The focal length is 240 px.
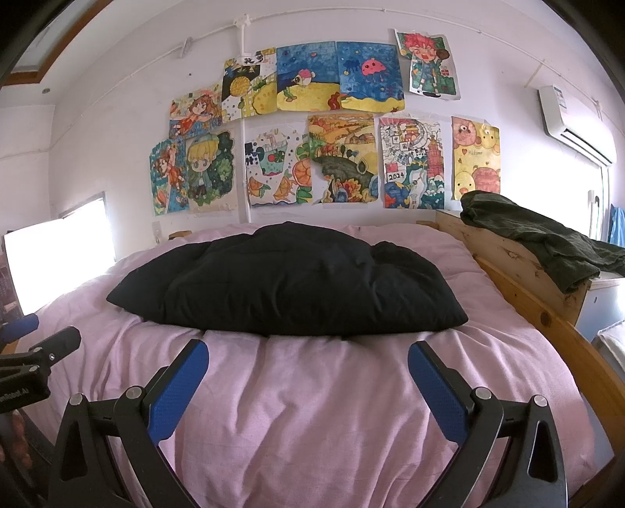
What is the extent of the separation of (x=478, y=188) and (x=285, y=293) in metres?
0.99

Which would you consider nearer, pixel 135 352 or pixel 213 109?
pixel 135 352

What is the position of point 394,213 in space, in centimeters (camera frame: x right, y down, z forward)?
(34.3, -23.4, 89.6)

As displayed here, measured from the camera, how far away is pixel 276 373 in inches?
8.98

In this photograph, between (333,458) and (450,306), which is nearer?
(333,458)

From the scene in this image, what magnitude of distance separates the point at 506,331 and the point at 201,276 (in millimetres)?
412

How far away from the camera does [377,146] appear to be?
811 mm

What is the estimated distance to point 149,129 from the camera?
34.56 inches

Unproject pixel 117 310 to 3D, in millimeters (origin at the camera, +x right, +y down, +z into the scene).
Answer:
(-330, 66, 314)

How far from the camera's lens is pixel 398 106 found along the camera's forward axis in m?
0.73

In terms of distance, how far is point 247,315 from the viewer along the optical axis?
0.917ft

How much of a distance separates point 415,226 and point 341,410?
2.219ft

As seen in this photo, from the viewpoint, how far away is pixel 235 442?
0.15 meters

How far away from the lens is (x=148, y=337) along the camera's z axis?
259 millimetres

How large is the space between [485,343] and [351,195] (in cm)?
79.7

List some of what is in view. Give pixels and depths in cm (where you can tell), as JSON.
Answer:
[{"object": "wooden footboard", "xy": [508, 250], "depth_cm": 38.8}, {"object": "air conditioner", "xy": [574, 125]}, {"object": "dark green cloth", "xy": [547, 245]}]

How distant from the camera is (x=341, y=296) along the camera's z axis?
256 millimetres

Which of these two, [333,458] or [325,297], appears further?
[325,297]
